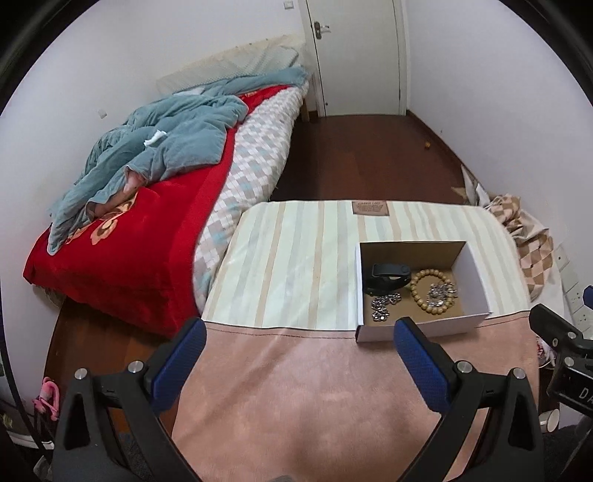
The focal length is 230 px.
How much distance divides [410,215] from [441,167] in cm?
124.2

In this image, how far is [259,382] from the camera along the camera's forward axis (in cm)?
27.1

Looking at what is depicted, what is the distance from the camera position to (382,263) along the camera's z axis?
1.081 ft

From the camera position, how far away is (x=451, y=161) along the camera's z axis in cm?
127.4

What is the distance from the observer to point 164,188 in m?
0.549

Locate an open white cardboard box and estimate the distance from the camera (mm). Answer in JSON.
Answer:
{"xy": [454, 325], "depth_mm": 228}

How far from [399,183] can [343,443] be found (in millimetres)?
1297

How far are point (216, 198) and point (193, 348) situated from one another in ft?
1.489

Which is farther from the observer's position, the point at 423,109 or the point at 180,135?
the point at 423,109

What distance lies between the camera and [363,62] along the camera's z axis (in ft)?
5.009

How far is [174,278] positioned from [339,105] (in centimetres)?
229.4

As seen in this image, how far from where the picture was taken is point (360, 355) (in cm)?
27.5

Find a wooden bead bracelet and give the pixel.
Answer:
(431, 290)

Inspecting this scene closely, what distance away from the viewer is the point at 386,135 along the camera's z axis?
161.3 cm

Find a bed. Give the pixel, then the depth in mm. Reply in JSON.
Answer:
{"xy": [148, 230], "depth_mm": 424}

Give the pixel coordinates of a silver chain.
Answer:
(384,303)

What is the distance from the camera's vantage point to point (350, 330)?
301 mm

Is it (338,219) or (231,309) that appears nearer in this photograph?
(231,309)

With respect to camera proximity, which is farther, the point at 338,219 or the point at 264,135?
the point at 264,135

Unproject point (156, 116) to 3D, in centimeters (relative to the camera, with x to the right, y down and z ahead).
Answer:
(-65.8, -62.6, 76.1)

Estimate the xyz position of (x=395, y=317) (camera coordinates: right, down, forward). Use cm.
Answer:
(14.1, 9.4, 29.9)

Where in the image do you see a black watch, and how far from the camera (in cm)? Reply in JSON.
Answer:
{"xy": [390, 277], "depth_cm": 29.6}
